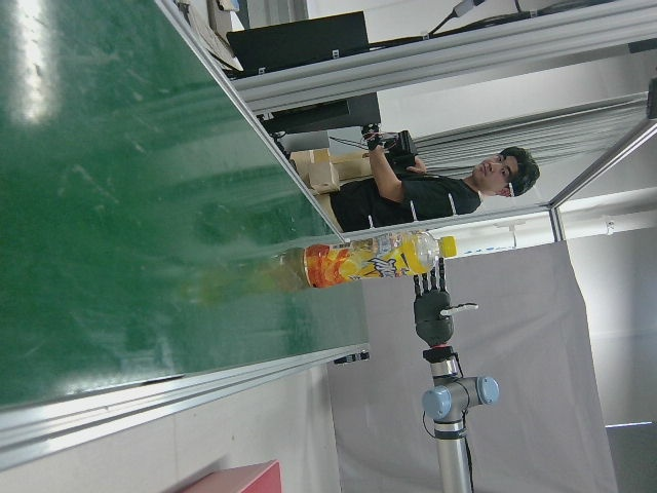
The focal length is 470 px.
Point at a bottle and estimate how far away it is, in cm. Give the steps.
Location: (345, 262)
Opposite edges: (377, 237), (382, 276)
Size in the image = √((382 − 377)² + (276 − 237)²) = 39 px
Actual size ≈ 6.0 cm
Depth = focal length × actual size ÷ size in the image = 470 × 6.0 ÷ 39 = 72.3 cm
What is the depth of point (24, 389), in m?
0.162
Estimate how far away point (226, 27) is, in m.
1.320
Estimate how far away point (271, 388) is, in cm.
107.8
